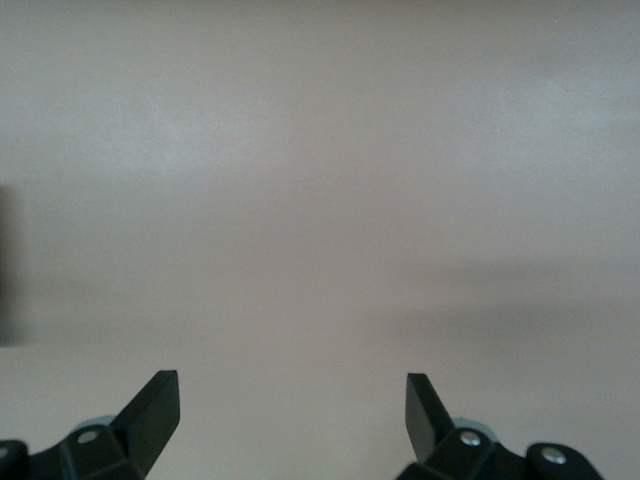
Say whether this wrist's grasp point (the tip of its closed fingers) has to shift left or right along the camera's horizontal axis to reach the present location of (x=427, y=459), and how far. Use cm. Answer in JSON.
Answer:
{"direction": "right", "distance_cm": 3.8}

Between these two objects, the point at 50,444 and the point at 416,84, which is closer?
the point at 416,84

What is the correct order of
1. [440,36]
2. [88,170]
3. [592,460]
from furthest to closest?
1. [592,460]
2. [88,170]
3. [440,36]

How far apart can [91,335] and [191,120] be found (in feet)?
1.198

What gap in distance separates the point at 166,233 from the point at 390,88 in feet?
1.259

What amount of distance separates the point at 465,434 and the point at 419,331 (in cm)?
49.8

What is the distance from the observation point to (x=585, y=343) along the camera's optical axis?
1.907 ft

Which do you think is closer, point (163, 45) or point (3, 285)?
point (163, 45)

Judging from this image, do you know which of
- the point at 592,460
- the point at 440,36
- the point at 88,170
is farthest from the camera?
the point at 592,460

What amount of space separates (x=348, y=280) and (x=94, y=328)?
399 millimetres

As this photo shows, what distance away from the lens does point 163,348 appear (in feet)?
1.957

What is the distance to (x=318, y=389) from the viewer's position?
601mm

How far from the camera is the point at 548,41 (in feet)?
1.711

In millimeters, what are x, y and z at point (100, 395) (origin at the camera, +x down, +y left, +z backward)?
(245, 353, -610)

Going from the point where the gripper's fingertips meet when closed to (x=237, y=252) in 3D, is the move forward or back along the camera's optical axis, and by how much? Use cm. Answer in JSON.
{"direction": "forward", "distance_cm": 40.9}

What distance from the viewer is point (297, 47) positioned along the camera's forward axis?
53.0 cm

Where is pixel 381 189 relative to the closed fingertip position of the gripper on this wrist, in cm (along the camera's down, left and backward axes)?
(-13.4, -9.5, -39.2)

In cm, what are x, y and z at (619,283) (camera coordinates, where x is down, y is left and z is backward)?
(6.2, -43.9, -56.7)

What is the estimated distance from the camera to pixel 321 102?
0.540 m

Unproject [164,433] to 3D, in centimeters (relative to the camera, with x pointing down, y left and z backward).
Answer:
(6.7, 5.5, -13.4)

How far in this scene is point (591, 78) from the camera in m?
0.527

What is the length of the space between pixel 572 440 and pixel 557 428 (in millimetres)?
32

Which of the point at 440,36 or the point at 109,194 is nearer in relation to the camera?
the point at 440,36

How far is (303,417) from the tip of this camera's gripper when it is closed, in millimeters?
495

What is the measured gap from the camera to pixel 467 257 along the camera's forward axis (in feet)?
1.861

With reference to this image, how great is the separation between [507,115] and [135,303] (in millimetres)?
609

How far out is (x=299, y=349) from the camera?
0.592 m
